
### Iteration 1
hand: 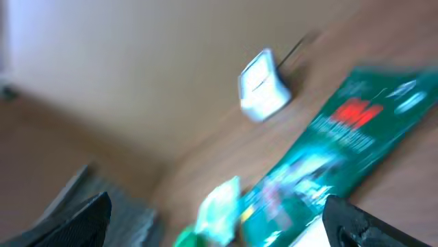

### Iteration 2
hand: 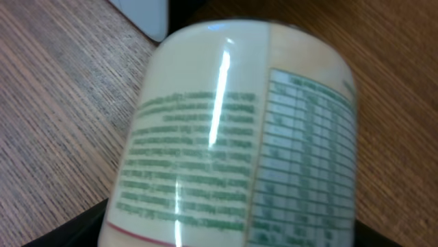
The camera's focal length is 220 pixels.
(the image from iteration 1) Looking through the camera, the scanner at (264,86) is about 46.5 cm away.
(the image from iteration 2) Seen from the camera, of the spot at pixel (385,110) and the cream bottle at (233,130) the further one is the spot at pixel (385,110).
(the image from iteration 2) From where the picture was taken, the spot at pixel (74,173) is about 10.3 cm away.
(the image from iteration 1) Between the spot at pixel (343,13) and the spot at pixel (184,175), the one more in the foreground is the spot at pixel (343,13).
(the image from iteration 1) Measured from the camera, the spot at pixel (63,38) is 72.5 cm away.
